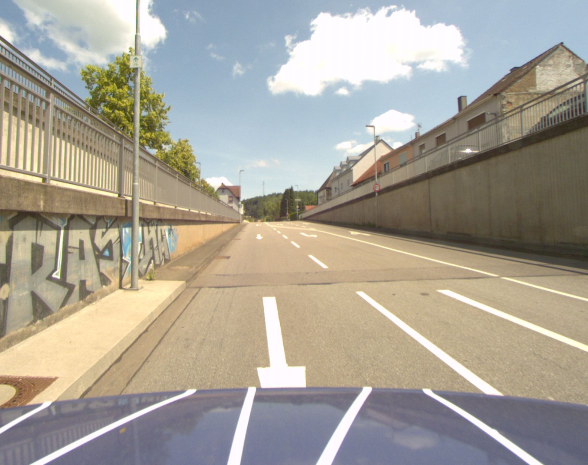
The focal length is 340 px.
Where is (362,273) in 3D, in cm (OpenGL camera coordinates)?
(175, -109, -955)

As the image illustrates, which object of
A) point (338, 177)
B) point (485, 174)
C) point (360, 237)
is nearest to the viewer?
point (485, 174)

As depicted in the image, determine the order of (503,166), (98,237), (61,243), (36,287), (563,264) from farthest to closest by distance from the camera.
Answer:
1. (503,166)
2. (563,264)
3. (98,237)
4. (61,243)
5. (36,287)

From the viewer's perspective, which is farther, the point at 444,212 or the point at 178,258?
the point at 444,212

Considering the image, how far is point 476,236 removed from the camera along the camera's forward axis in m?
16.7

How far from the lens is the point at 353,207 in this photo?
35.8 m

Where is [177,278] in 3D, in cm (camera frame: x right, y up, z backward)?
(-295, -113, -824)

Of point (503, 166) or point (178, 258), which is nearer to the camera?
point (178, 258)

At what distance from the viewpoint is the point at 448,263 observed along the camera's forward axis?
442 inches

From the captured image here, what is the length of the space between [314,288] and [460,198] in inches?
501

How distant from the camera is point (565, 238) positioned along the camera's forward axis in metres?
12.2

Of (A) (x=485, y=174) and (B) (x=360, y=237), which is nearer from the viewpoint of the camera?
(A) (x=485, y=174)

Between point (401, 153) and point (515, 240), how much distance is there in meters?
29.3

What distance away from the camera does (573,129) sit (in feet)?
38.1

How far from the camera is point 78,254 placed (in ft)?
15.4

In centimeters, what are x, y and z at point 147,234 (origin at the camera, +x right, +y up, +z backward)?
(-359, -5, -787)

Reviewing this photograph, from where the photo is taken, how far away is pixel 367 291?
750 centimetres

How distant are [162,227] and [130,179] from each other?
319cm

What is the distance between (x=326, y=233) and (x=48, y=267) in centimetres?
2317

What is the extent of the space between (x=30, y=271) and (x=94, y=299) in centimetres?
173

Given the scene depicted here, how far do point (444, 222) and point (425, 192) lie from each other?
2582mm

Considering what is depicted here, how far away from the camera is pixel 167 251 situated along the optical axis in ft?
31.8

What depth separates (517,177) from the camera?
46.3 feet
